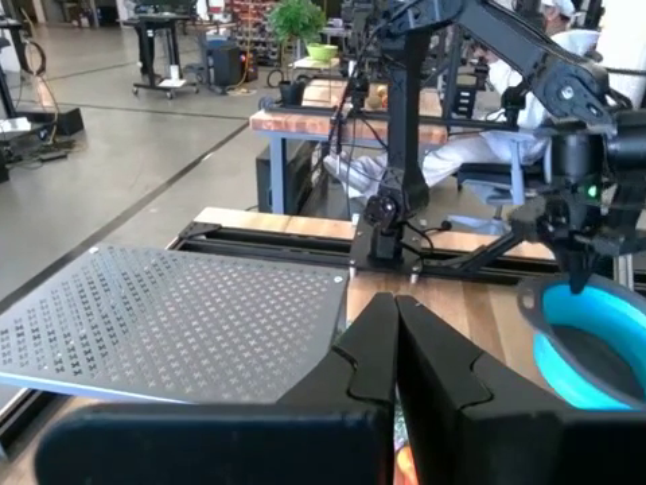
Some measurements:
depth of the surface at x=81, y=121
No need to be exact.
4436 mm
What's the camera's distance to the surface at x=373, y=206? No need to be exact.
727 mm
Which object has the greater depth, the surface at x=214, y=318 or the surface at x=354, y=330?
The surface at x=214, y=318
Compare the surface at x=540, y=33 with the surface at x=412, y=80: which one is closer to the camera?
The surface at x=540, y=33
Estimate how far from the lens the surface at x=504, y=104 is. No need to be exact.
1747 mm
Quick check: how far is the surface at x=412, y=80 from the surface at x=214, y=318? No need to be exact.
433 mm
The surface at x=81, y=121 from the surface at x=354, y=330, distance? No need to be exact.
5102 mm
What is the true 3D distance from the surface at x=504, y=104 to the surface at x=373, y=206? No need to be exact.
1318 mm
